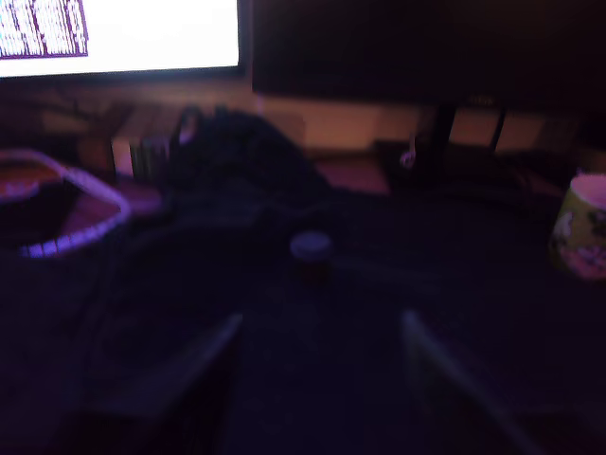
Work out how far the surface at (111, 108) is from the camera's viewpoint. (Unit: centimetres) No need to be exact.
56 centimeters
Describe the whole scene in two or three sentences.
The photo shows a dark, blurry desk mostly covered by black cloth, with two gripper fingers reaching in from the bottom. A small dark object with a paler round top sits near the middle, a patterned cup-like container is at the right edge, and a pale curved object is at the left. Behind them are a bright monitor screen at the upper left and a dark one at the upper right.
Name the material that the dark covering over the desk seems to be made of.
Dark fabric
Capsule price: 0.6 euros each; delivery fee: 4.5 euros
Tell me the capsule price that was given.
The capsule price is 0.6 euros each.
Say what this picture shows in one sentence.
A dim, blurry view of a desk covered in dark cloth, with a small round-topped object in the middle, monitors behind it and a patterned cup-like item at the right.
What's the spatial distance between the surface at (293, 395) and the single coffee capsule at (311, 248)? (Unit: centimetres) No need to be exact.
12 centimeters
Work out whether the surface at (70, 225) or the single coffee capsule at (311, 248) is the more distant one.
The surface at (70, 225)
